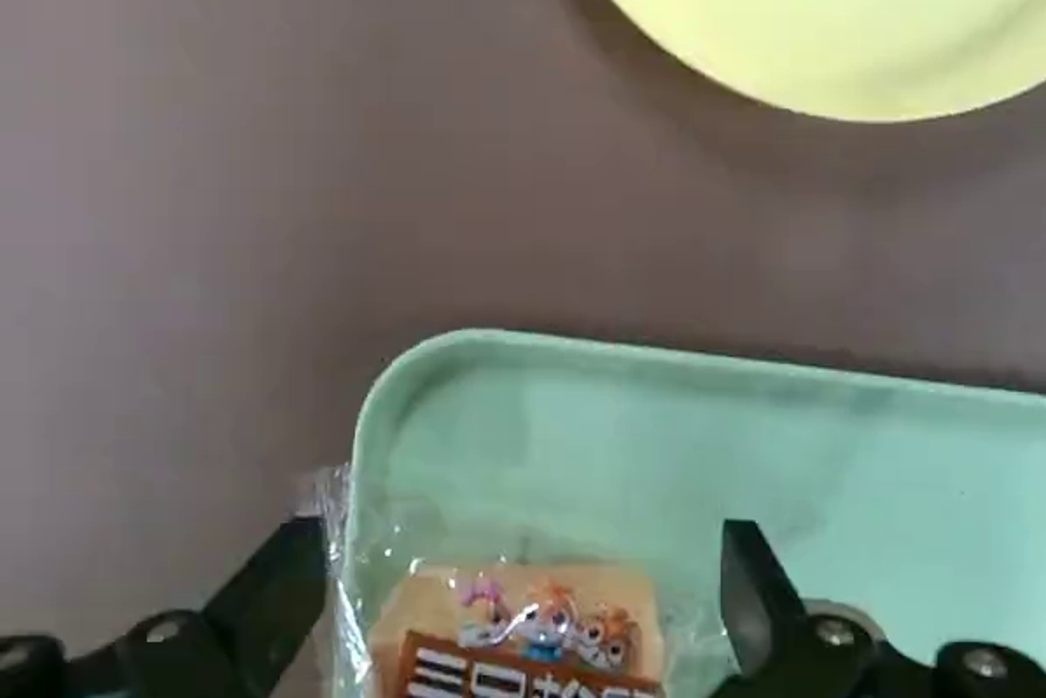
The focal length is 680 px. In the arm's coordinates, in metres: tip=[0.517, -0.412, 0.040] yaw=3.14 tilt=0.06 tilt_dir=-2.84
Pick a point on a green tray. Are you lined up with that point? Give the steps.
Green tray: pixel (950, 509)
Going straight down, the gripper lands at: (528, 470)
Offset right in the image ~ 0.125 m
Offset up in the image ~ -0.015 m
Image right, in the arm's axes = (cos(yaw), sin(yaw)) = (cos(3.14), sin(3.14)) = (-1.000, 0.002)
Image up, in the arm's axes = (-sin(yaw), cos(yaw)) = (-0.002, -1.000)
Move = offset right * image right + offset up * image up = 0.125 * (-1.000, 0.002) + (-0.015) * (-0.002, -1.000) = (-0.125, 0.015) m
New position = tip + move = (0.517, -0.412) + (-0.125, 0.015) = (0.392, -0.397) m
Length of the move = sqrt((-0.125)**2 + 0.015**2) = 0.126 m
Lined up (within 0.02 m)? 0.126 >= 0.02, so no
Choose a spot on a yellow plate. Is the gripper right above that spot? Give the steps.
Yellow plate: pixel (861, 0)
Going straight down, the gripper lands at: (528, 470)
Offset right in the image ~ 0.091 m
Offset up in the image ~ 0.129 m
Image right, in the arm's axes = (cos(yaw), sin(yaw)) = (cos(3.14), sin(3.14)) = (-1.000, 0.002)
Image up, in the arm's axes = (-sin(yaw), cos(yaw)) = (-0.002, -1.000)
Move = offset right * image right + offset up * image up = 0.091 * (-1.000, 0.002) + 0.129 * (-0.002, -1.000) = (-0.091, -0.129) m
New position = tip + move = (0.517, -0.412) + (-0.091, -0.129) = (0.426, -0.541) m
Length of the move = sqrt((-0.091)**2 + (-0.129)**2) = 0.158 m
Lined up (within 0.02 m)? 0.158 >= 0.02, so no
